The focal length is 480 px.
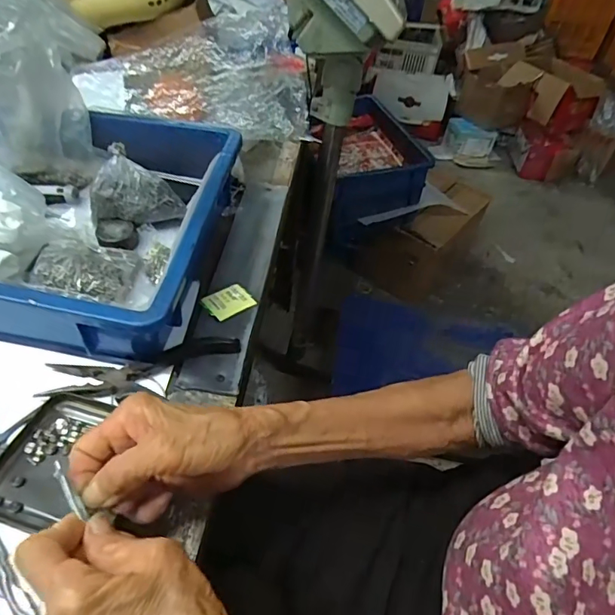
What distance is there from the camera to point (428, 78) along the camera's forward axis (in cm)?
256.7

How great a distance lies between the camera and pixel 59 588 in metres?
0.20

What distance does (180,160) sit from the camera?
0.58 meters

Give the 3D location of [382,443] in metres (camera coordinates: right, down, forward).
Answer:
(0.054, 0.098, 0.342)

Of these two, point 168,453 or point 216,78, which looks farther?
point 216,78

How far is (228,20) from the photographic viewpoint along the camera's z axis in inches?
25.98

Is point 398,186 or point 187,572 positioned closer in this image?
point 187,572

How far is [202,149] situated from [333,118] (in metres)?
0.31

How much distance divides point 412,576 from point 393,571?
19 millimetres

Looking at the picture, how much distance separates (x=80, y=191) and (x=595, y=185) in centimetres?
240.7

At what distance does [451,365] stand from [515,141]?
166.9 cm

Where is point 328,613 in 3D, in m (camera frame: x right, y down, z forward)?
(0.019, 0.265, 0.407)

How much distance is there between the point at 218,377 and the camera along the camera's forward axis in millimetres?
400

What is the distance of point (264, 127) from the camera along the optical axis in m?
0.66

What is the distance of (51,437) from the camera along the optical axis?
1.133 ft

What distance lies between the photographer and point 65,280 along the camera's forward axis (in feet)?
1.41

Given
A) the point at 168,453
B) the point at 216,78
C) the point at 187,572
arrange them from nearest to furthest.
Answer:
the point at 187,572
the point at 168,453
the point at 216,78

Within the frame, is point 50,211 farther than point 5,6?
No

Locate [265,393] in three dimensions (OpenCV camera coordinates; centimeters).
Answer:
(-10.4, 21.5, 118.0)

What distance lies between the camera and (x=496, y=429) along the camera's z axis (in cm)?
35.3

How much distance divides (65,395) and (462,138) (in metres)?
2.50

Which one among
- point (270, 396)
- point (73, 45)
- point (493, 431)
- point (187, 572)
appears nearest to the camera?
point (187, 572)

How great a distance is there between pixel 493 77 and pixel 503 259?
4.021ft
